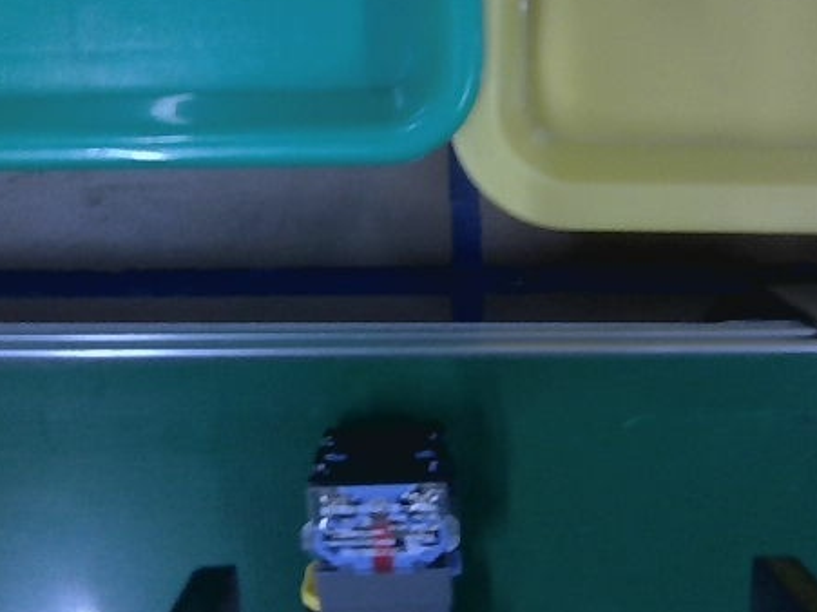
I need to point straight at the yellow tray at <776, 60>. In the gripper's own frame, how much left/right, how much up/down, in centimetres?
right 9.6cm, up 11.3cm
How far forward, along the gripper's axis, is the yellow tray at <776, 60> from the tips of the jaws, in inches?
4.5in
